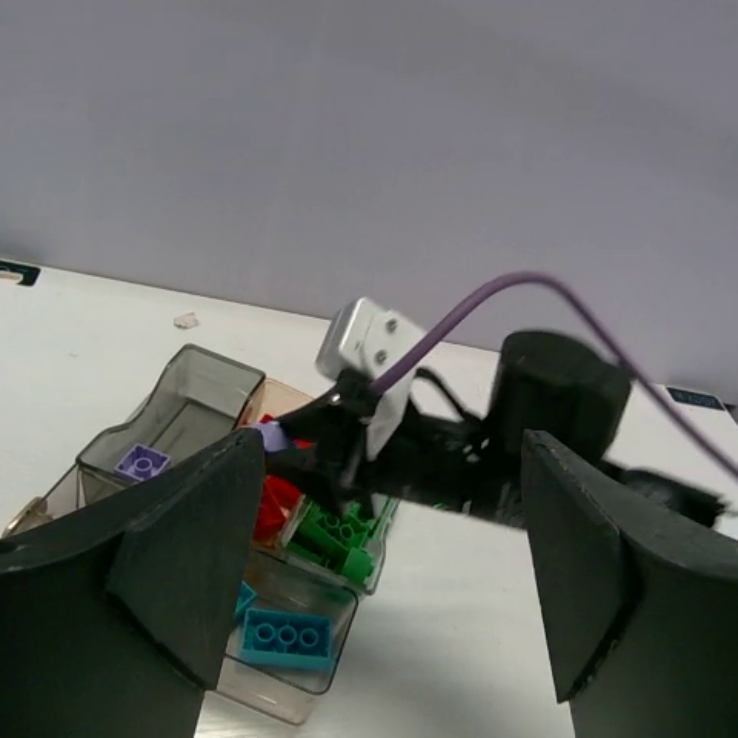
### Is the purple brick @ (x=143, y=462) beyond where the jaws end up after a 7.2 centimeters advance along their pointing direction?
Yes.

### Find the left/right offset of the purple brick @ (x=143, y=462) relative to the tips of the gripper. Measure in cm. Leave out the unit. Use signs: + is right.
-21.7

